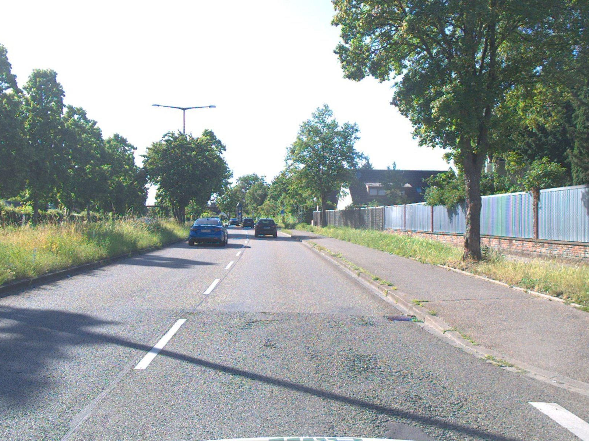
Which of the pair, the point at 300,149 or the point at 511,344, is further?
the point at 300,149

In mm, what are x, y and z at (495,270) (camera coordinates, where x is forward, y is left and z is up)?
(14541, -4878, -1154)

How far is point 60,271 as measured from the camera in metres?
14.6

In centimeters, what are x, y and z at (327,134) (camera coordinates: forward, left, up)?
(5859, -329, 812)

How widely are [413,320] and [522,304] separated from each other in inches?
85.6

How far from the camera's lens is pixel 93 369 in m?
5.97

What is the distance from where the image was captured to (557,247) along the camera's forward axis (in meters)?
18.9

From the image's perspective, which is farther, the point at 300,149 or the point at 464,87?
the point at 300,149

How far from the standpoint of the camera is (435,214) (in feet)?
106

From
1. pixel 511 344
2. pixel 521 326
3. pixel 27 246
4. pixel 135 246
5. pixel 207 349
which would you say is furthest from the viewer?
pixel 135 246

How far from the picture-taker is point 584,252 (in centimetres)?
1731

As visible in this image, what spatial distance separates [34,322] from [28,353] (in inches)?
82.2

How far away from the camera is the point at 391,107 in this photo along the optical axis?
48.2 ft

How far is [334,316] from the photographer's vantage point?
971 cm

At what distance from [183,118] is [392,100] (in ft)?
154

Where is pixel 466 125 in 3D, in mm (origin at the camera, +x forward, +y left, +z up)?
(13796, -3968, 2088)

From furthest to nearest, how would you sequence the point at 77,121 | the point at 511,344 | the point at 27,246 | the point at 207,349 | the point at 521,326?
the point at 77,121 → the point at 27,246 → the point at 521,326 → the point at 511,344 → the point at 207,349

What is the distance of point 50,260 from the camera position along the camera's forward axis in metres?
14.5

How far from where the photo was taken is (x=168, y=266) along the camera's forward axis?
18.7 meters

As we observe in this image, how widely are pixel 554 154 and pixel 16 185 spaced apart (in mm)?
39531

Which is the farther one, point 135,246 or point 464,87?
point 135,246

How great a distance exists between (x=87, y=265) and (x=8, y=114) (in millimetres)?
35078

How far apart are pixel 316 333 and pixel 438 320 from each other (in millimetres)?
2103
